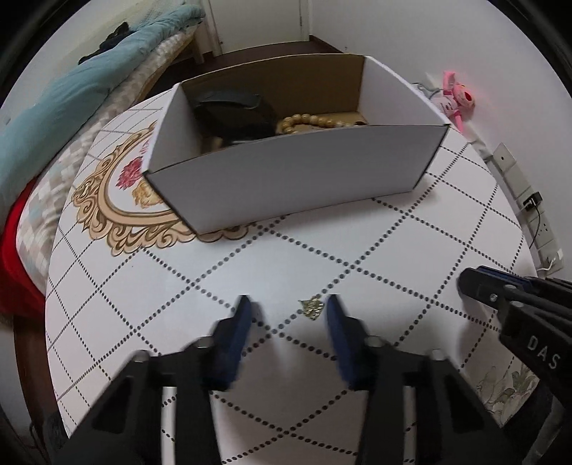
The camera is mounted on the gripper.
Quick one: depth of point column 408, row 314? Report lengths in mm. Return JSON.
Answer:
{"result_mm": 121}
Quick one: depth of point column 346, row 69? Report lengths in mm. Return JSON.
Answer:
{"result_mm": 155}
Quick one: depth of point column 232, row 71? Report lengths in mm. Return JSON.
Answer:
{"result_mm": 140}
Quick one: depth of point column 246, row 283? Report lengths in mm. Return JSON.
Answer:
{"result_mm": 137}
